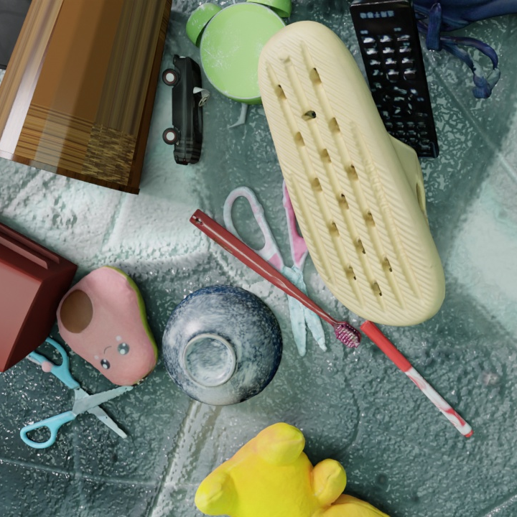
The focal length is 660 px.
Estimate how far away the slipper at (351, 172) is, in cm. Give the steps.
Opposite edges: (301, 21), (403, 326)
Physical span across the line of sight ≈ 27.0 cm
Span in pixels = √((403 − 301)² + (326 − 21)²) = 322 px
Depth = focal length × physical span / span in pixels = 660 × 27.0 / 322 = 55.3 cm
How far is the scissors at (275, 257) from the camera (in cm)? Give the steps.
Opposite edges: (246, 186), (305, 355)
Physical span across the line of sight ≈ 16.5 cm
Span in pixels = √((305 − 246)² + (355 − 186)²) = 179 px
Depth = focal length × physical span / span in pixels = 660 × 16.5 / 179 = 60.8 cm
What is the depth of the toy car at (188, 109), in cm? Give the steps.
Opposite edges: (184, 56), (187, 165)
Physical span across the line of sight ≈ 9.5 cm
Span in pixels = √((187 − 184)² + (165 − 56)²) = 109 px
Depth = focal length × physical span / span in pixels = 660 × 9.5 / 109 = 57.5 cm
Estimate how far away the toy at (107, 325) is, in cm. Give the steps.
Opposite edges: (72, 286), (152, 371)
Physical span across the line of sight ≈ 10.7 cm
Span in pixels = √((152 − 72)² + (371 − 286)²) = 117 px
Depth = focal length × physical span / span in pixels = 660 × 10.7 / 117 = 60.4 cm
